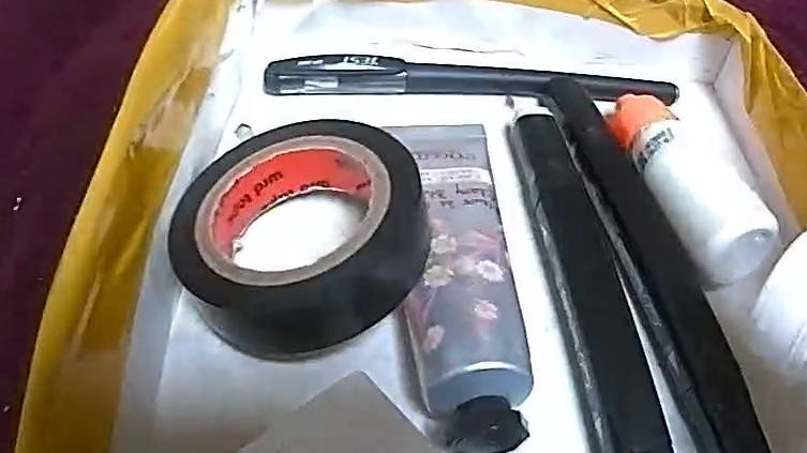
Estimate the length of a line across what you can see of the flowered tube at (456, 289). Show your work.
Actual size ≈ 2.5 cm
Edge pixels: (405, 300), (513, 278)
Apparent size = √((513 - 405)² + (300 - 278)²) = 110 px
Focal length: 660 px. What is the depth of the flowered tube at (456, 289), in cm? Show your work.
Depth = focal length × actual size / apparent size = 660 × 2.5 / 110 = 15.0 cm
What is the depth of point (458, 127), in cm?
19.1
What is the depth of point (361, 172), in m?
0.155
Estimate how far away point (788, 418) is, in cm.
14.5
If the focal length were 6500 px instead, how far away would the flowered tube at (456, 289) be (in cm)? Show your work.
Depth = focal length × actual size / apparent size = 6500 × 2.5 / 110 = 147.7 cm
